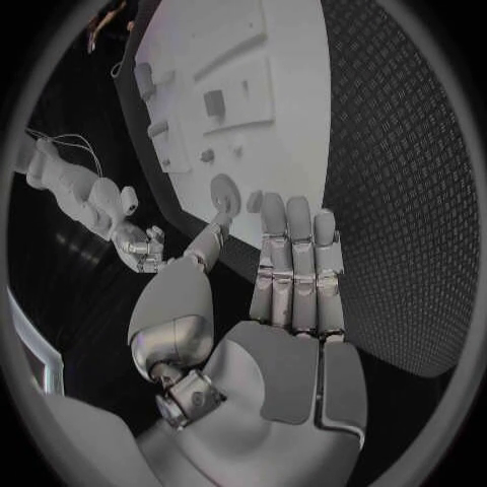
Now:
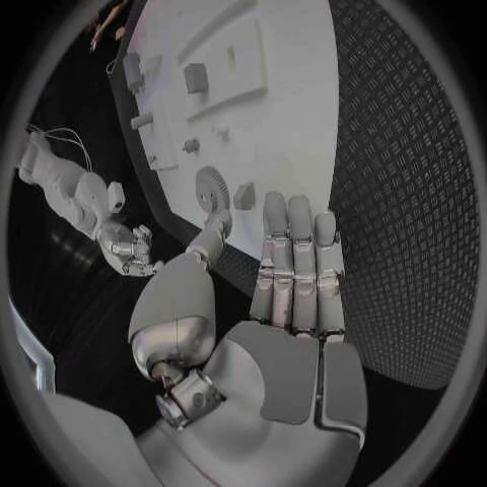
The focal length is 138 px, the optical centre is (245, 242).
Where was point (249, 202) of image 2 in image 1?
[258, 206]
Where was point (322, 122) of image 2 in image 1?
[316, 148]
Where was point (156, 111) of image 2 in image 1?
[171, 121]
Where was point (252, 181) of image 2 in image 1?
[260, 189]
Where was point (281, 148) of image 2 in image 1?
[285, 165]
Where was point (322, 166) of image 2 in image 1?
[316, 181]
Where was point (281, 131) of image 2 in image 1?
[285, 152]
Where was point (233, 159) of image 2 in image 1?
[245, 171]
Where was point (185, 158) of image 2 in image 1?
[200, 166]
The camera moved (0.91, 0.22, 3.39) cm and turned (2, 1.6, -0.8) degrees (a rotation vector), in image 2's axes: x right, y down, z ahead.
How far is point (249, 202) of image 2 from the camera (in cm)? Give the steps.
Same point in image 1: (258, 206)
Lens distortion: too large to triangulate
Estimated depth ≈ 13.8 cm
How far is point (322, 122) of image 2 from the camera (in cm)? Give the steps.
Same point in image 1: (316, 148)
Lens distortion: too large to triangulate
Estimated depth ≈ 6.9 cm
